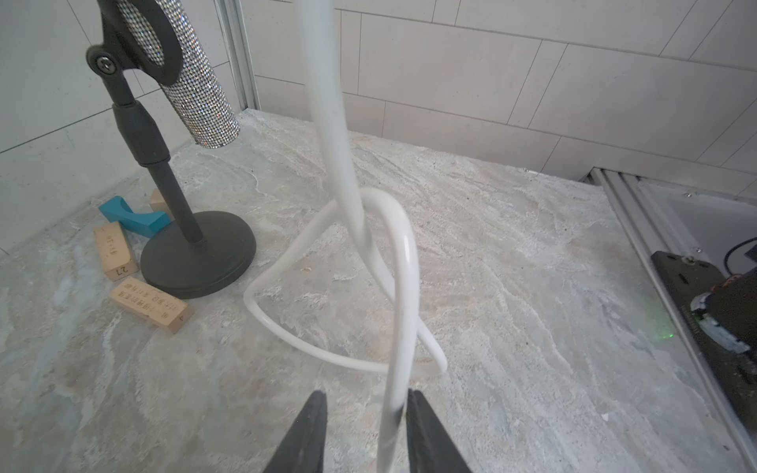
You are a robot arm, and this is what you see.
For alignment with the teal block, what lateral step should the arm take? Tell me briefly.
About 265 millimeters left.

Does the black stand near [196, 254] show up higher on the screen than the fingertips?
Yes.

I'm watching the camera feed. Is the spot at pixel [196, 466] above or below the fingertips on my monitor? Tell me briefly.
The spot at pixel [196, 466] appears below the fingertips in the picture.

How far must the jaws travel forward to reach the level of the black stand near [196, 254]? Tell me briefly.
186 millimeters in the pointing direction.

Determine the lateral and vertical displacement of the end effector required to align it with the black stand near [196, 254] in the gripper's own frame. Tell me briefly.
You'd move 182 millimeters left and 45 millimeters down.

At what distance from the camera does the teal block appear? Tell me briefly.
The camera is 298 millimeters from the teal block.

